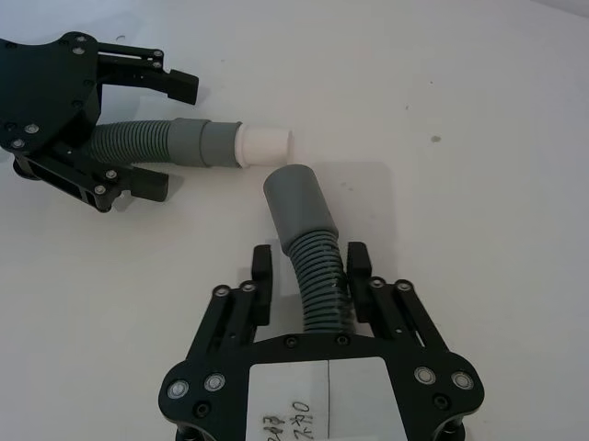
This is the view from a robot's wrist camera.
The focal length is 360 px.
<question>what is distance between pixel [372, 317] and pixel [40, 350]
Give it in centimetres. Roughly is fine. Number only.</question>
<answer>15</answer>
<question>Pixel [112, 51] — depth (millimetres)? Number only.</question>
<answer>190</answer>
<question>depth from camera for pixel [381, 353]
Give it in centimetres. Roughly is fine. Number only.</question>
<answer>11</answer>
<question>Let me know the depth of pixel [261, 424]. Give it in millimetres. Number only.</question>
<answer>92</answer>
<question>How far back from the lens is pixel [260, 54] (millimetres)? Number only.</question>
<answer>232</answer>
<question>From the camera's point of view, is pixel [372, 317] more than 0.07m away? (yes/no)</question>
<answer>yes</answer>
